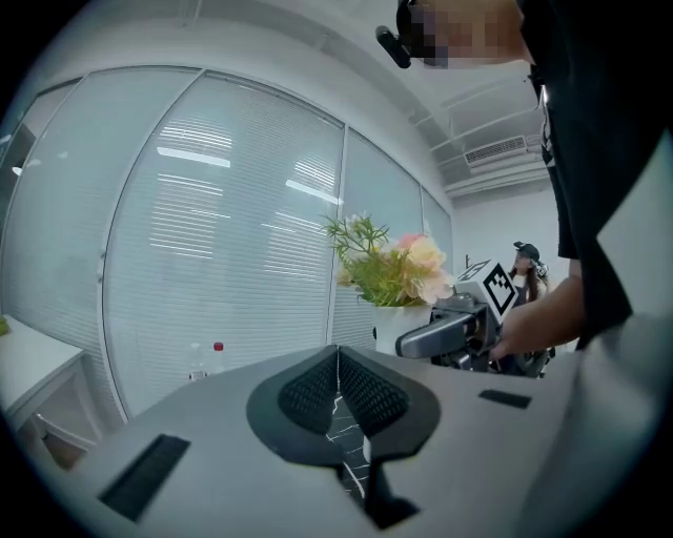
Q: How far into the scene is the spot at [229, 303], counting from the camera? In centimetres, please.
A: 60.6 centimeters.
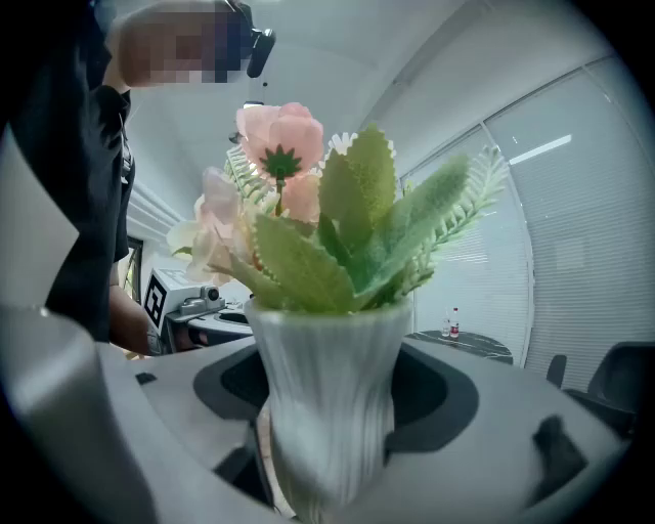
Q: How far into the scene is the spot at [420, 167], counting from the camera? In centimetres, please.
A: 144.1 centimeters.
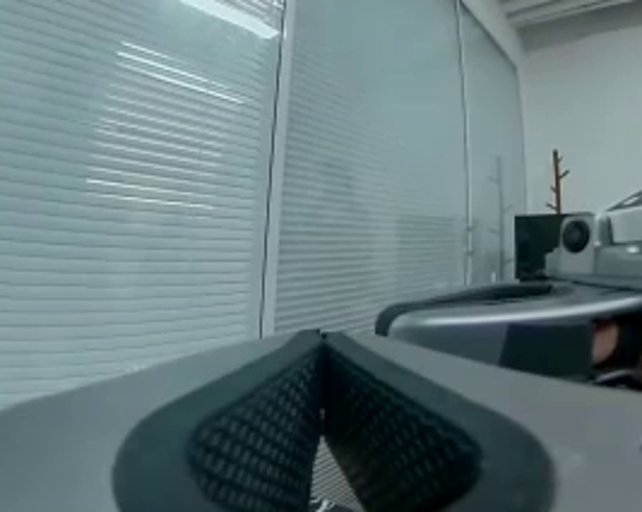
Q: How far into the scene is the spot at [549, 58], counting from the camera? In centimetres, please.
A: 224.1 centimeters.
